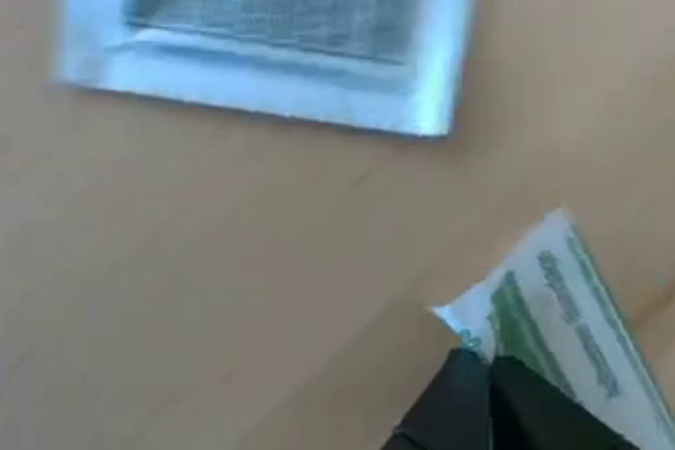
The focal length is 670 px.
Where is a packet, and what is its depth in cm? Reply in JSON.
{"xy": [258, 3], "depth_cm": 9.3}
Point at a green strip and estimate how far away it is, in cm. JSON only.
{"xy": [522, 342], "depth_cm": 10.8}
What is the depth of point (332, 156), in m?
0.10
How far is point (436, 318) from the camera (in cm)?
10.6
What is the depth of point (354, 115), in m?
0.10
